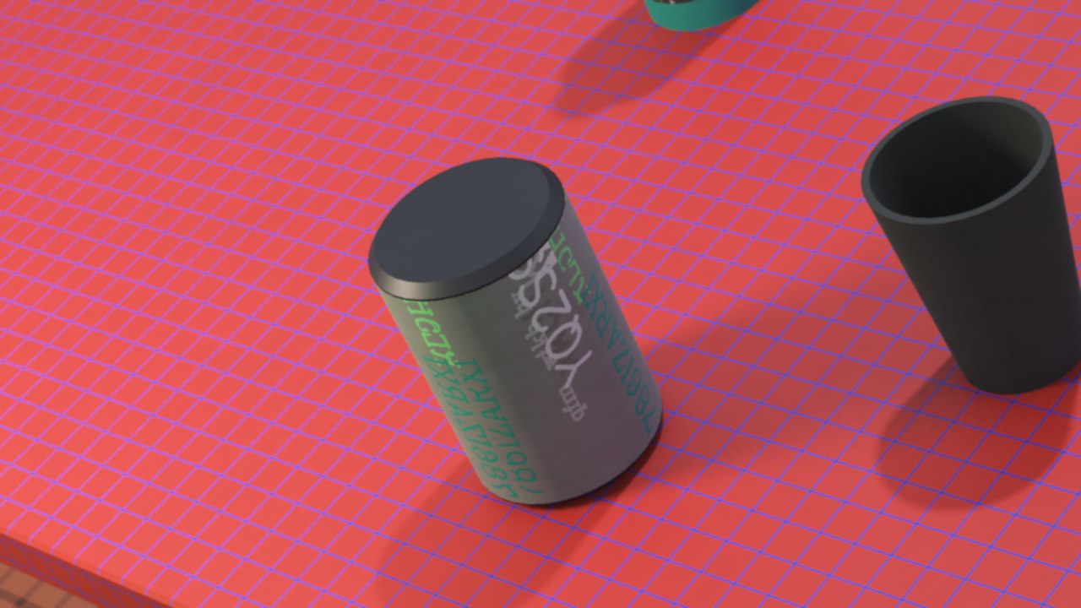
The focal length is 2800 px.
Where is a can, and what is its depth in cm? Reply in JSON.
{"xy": [517, 330], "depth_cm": 96.0}
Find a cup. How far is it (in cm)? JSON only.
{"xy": [991, 252], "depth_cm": 92.0}
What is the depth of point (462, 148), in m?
1.216
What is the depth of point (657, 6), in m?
1.220
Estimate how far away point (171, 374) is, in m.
1.168
